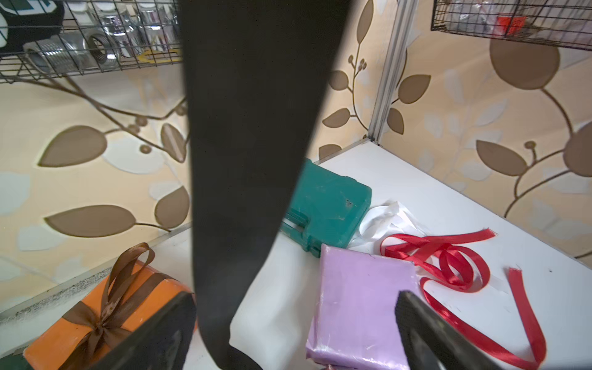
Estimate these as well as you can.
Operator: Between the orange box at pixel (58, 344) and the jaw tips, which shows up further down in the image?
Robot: The orange box at pixel (58, 344)
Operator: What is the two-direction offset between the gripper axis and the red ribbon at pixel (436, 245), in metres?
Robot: 0.262m to the right / 0.179m down
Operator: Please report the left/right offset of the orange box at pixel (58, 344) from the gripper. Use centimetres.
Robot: 27.9cm to the left
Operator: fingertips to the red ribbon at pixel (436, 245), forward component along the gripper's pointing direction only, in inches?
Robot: 9.1in
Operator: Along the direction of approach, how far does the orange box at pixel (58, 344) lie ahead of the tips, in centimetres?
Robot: 7.5cm
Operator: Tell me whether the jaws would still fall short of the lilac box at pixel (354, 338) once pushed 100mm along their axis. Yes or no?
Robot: No
